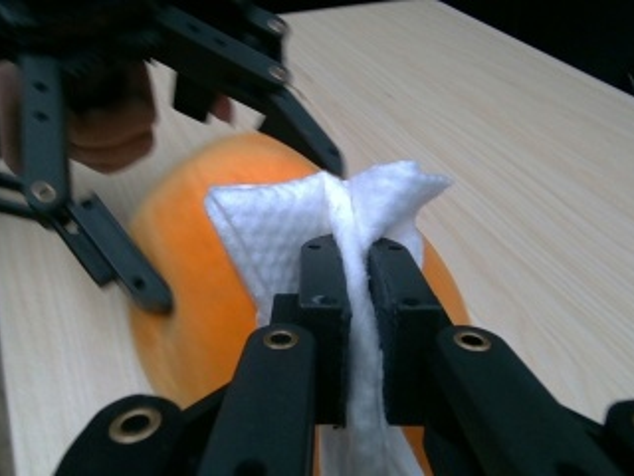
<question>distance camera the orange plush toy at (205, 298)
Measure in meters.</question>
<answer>Estimated at 0.108 meters.</answer>
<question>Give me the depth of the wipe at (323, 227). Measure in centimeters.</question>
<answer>11.3 centimeters.</answer>
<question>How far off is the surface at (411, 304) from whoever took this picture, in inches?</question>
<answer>It's 3.1 inches away.</answer>
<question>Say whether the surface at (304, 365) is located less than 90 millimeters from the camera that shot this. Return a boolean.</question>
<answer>True</answer>
